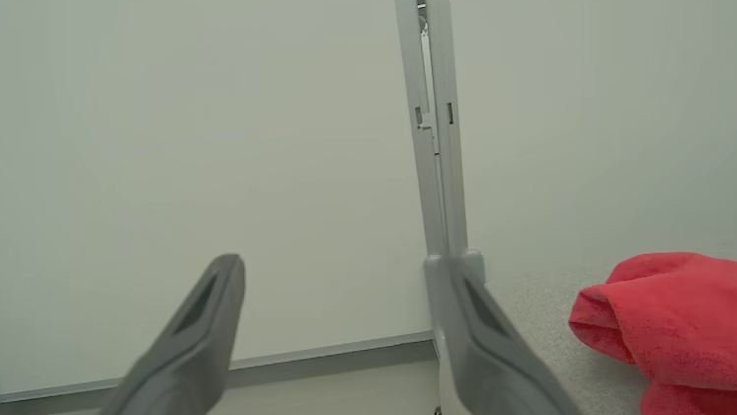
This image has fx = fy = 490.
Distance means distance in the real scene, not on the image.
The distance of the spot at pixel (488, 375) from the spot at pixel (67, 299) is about 99.4cm.
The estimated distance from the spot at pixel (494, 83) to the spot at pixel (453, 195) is 19.1cm.
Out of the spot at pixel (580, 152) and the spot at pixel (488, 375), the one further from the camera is the spot at pixel (580, 152).
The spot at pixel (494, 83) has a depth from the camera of 80.0cm.
